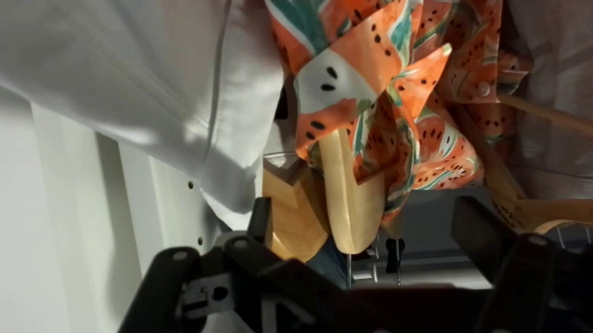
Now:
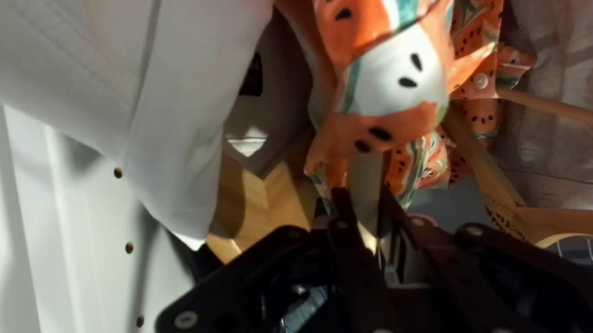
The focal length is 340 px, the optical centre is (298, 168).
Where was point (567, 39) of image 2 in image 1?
[558, 48]
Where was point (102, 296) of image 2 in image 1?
hidden
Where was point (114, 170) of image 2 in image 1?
[188, 183]
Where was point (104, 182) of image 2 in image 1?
[183, 191]
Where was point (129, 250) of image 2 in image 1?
[200, 243]
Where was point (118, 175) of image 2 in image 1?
[191, 186]
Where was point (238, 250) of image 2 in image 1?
[277, 240]
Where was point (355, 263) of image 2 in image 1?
on the gripper
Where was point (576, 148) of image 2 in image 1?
[570, 146]
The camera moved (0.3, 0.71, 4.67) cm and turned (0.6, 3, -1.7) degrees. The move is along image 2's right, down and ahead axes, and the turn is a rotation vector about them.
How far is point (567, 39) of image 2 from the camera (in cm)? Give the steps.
Match in image 1: (558, 48)
Lens distortion: small
Corrected for the turn = (558, 48) rotated by (-0.6, -3, 1.7) degrees = (533, 64)
Parallax in x = 533 - 567 = -34 px
Pixels from centre = 533 - 298 = 235 px
Depth = (focal length * move right - pixels from centre * move ahead) / parallax = (340 * 0.3 - 235 * 4.67) / (-34) = (102 - 1097.45) / (-34) = -995.45 / (-34) = 29.3 cm
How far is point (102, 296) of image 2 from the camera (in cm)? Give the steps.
Match in image 1: hidden, so can't triangulate
Depth by eye: about 12.4 cm
